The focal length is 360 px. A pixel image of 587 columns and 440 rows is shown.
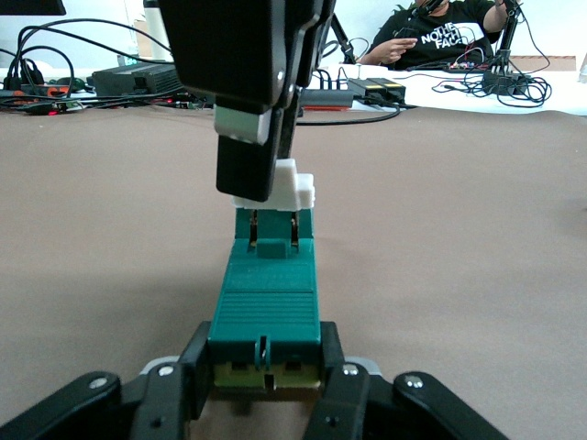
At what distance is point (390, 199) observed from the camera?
1.001 ft

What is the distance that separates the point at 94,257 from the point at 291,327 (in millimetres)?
160

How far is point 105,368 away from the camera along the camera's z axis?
156 mm

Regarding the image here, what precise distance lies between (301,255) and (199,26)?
0.356 ft

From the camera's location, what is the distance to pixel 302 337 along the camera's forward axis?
5.32 inches

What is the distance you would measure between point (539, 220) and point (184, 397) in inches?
11.16

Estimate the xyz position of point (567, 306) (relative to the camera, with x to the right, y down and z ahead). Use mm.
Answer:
(145, 44, 189)

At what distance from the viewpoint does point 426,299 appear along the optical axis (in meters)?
0.195

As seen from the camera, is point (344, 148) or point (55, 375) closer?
point (55, 375)

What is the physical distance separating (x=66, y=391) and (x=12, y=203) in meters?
0.270

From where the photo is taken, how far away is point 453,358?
0.524ft

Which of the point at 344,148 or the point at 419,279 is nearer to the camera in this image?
the point at 419,279

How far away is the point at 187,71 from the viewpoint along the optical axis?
4.63 inches

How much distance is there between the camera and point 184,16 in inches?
4.21

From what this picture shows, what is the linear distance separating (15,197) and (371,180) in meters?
0.321

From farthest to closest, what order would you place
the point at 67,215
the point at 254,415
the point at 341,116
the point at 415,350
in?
the point at 341,116 > the point at 67,215 > the point at 415,350 > the point at 254,415

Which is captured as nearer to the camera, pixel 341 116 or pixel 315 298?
pixel 315 298

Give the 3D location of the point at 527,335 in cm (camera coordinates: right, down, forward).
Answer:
(11.3, 5.4, 17.1)

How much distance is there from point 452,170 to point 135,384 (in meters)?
0.341

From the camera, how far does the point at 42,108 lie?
0.583 meters

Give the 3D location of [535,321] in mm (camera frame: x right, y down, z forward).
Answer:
(122, 50, 179)

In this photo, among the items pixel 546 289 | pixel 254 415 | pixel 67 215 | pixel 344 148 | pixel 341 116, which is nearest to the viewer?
pixel 254 415

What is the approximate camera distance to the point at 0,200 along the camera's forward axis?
30.2cm
